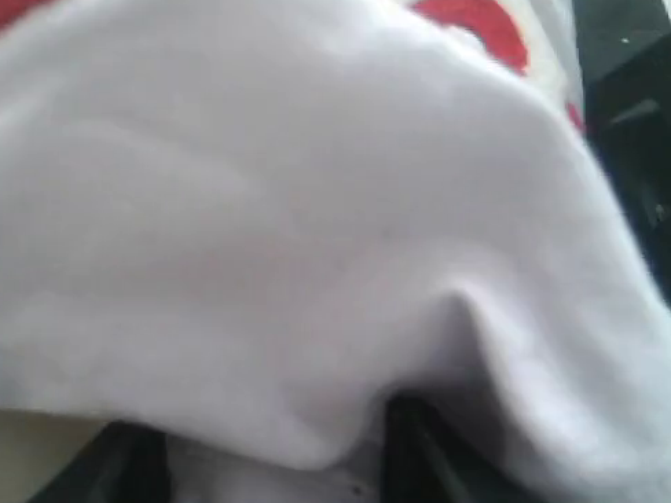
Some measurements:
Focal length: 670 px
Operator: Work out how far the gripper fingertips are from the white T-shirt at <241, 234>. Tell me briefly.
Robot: Looks like 1.7in.
